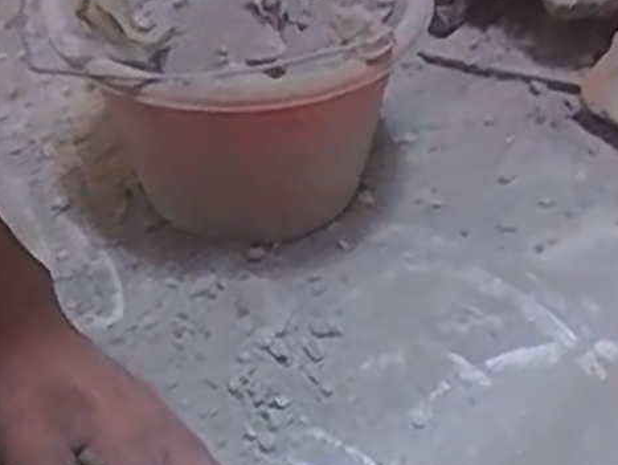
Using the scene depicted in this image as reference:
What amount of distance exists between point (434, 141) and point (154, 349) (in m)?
0.28

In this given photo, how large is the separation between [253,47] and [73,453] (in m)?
0.28

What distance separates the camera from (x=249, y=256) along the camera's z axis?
0.67 m

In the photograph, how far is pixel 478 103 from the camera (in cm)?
78.9

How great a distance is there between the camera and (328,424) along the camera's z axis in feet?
1.91

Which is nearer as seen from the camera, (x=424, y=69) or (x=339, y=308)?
(x=339, y=308)

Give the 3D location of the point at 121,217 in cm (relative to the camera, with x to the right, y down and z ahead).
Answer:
(-13.4, -1.0, 70.4)

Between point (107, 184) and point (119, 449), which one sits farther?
point (107, 184)

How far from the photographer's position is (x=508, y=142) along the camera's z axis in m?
0.76

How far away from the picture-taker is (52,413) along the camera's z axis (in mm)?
434

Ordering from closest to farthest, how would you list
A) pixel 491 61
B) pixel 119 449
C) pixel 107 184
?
1. pixel 119 449
2. pixel 107 184
3. pixel 491 61

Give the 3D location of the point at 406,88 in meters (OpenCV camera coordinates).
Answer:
(0.080, -0.117, 0.809)

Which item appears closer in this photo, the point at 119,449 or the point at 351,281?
the point at 119,449

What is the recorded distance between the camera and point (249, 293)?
62.8cm

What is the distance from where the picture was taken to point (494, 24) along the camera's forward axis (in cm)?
83.5

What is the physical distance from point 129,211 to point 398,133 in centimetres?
21.6

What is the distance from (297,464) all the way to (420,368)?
0.324 ft

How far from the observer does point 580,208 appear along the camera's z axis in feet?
2.30

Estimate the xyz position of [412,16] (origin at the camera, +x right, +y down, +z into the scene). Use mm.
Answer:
(68, -142, 654)

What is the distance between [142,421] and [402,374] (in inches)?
8.14

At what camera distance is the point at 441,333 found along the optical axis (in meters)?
0.63

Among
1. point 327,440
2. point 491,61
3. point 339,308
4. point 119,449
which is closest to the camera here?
point 119,449

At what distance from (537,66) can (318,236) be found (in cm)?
25.9
